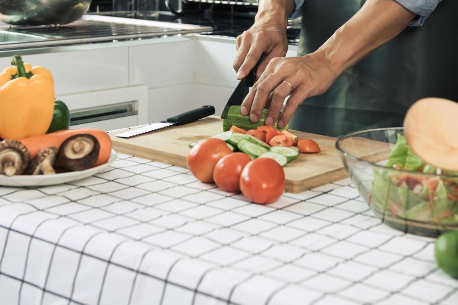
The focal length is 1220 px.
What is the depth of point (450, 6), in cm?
225.8
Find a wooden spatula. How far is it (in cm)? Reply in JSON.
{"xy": [457, 137], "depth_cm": 145.7}
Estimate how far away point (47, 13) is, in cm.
319.2
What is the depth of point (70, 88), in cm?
296.4
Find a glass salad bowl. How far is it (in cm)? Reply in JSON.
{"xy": [421, 184], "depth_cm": 149.9}
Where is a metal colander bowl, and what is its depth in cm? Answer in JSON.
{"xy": [38, 4], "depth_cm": 315.3}
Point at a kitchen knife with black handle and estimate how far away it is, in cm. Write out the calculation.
Pixel: (171, 121)
Endpoints: (115, 136), (214, 109)
Size in the image = sqrt((214 - 115)^2 + (136 - 109)^2) = 103 px
Actual size ≈ 17.7 cm
Depth = focal length * actual size / size in the image = 1220 * 17.7 / 103 = 209.7 cm
